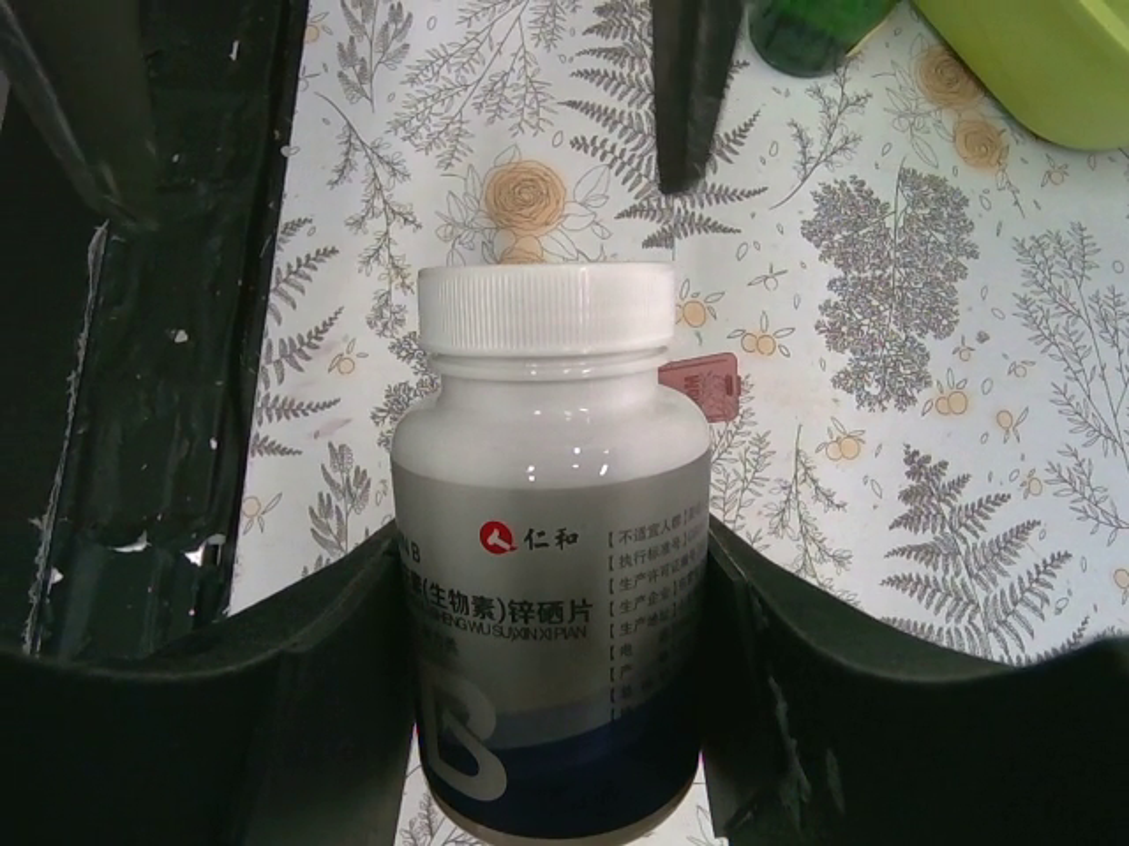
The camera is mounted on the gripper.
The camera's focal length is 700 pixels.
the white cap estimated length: 3.7 centimeters
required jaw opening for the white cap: 1.1 centimeters
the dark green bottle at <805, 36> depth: 32.9 centimeters
